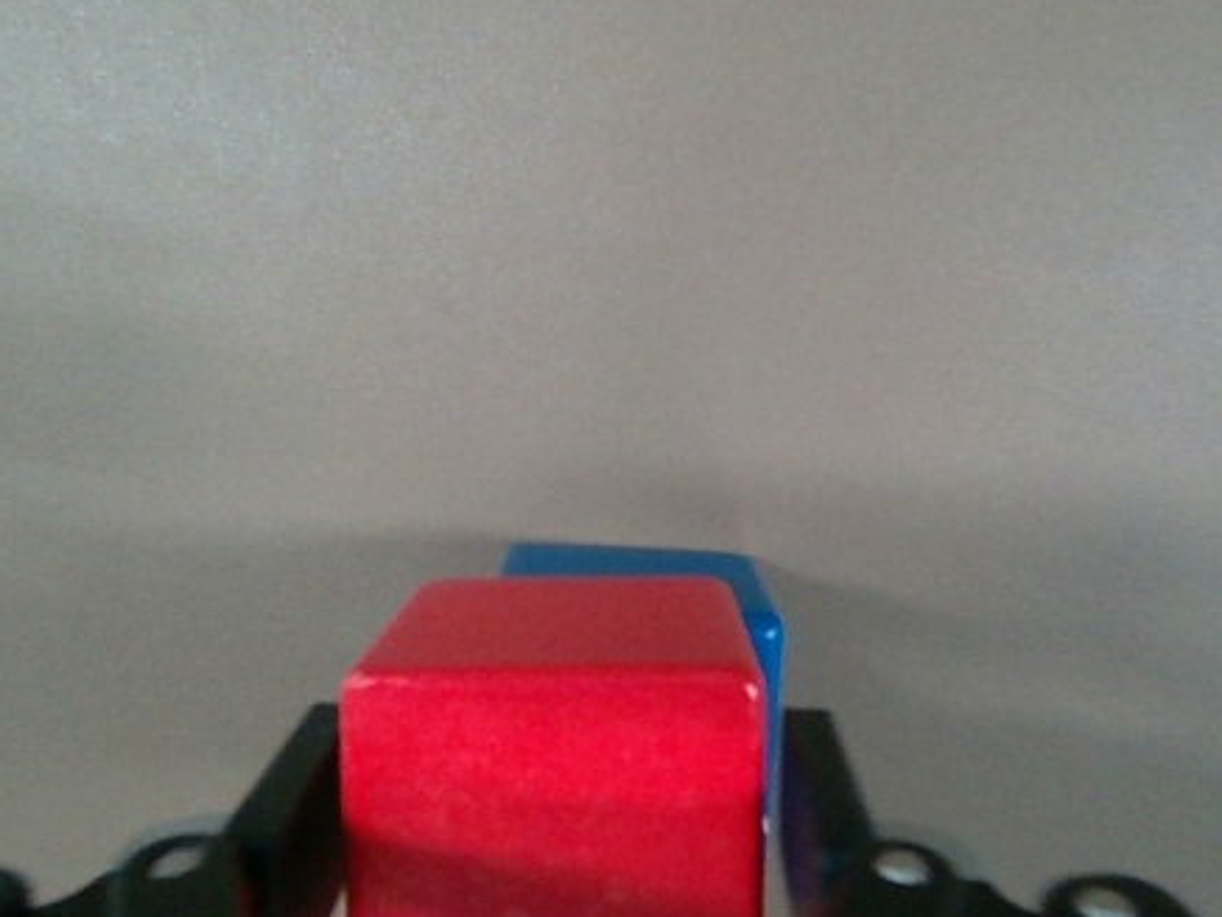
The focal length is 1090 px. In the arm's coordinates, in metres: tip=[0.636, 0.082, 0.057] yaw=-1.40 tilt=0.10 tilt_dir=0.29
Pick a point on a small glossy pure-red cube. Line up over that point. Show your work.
Small glossy pure-red cube: at (555, 800)
Spot straight below the gripper: (579, 764)
Gap right in the picture ≈ 0.000 m
Gap up in the picture ≈ 0.010 m, after correcting for the viewing angle (in raw pixels, the point is below the landing spot)
Picture right, in the arm's axes = (cos(yaw), sin(yaw)) = (cos(-1.40), sin(-1.40)) = (0.170, -0.985)
Picture up, in the arm's axes = (-sin(yaw), cos(yaw)) = (0.985, 0.170)
Move = gap right * picture right + gap up * picture up = 0.000 * (0.170, -0.985) + 0.010 * (0.985, 0.170) = (0.010, 0.002) m
Target = tip + move = (0.636, 0.082) + (0.010, 0.002) = (0.646, 0.084) m
Length of the move = sqrt(0.010^2 + 0.002^2) = 0.010 m
Already lined up (within 0.02 m)? 0.010 < 0.02, so yes
